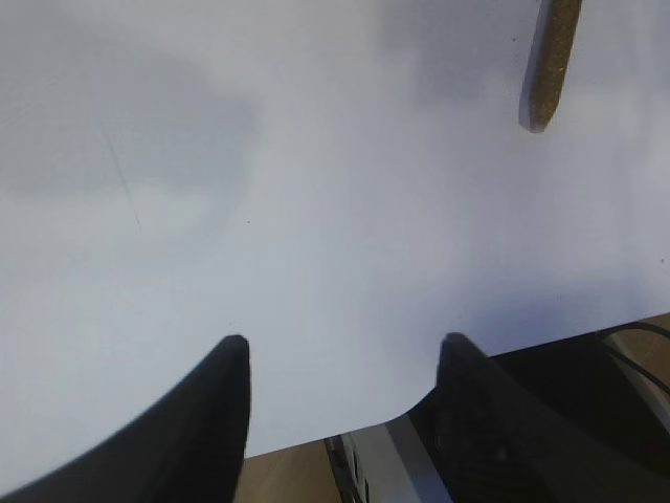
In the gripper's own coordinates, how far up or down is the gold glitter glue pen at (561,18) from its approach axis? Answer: Up by 8.0 centimeters
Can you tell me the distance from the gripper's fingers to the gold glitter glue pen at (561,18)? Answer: Approx. 21.7 centimeters
